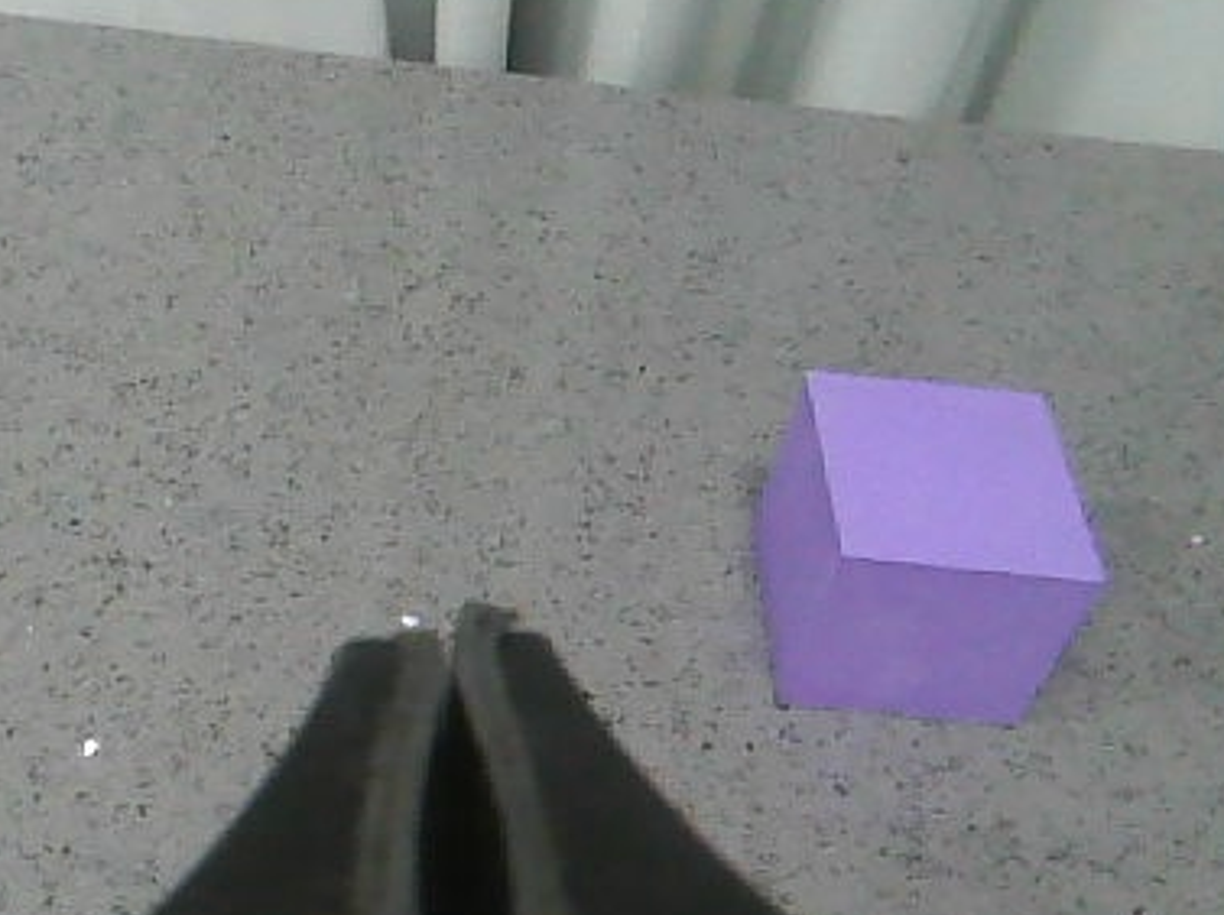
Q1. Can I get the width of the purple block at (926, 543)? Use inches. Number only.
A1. 4

